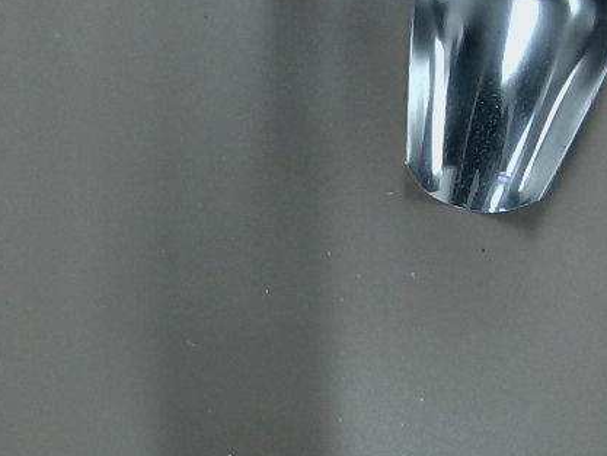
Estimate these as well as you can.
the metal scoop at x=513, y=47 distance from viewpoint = 31.1cm
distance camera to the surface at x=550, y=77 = 30.9cm
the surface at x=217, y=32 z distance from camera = 35.6cm
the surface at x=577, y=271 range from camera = 33.0cm
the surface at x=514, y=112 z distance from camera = 31.4cm
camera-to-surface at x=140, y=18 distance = 36.1cm
